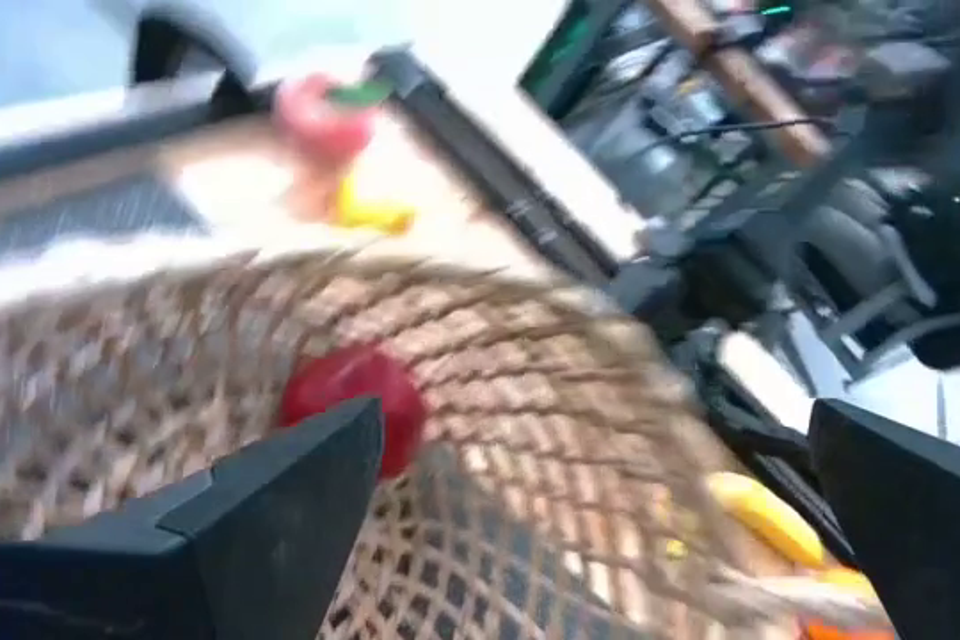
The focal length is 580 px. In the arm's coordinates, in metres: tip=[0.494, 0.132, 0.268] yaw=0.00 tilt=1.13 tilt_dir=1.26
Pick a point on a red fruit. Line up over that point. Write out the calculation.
Red fruit: pixel (329, 127)
Going straight down, the gripper lands: below the image
Offset right in the image ≈ -0.077 m
Offset up in the image ≈ 0.349 m
Image right, in the arm's axes = (cos(yaw), sin(yaw)) = (cos(0.00), sin(0.00)) = (1.000, 0.000)
Image up, in the arm's axes = (-sin(yaw), cos(yaw)) = (0.000, 1.000)
Move = offset right × image right + offset up × image up = -0.077 × (1.000, 0.000) + 0.349 × (0.000, 1.000) = (-0.077, 0.349) m
Target = tip + move = (0.494, 0.132) + (-0.077, 0.349) = (0.417, 0.481) m
Length of the move = √((-0.077)² + 0.349²) = 0.357 m
Lined up before moving (within 0.02 m)? 0.357 ≥ 0.02, so no
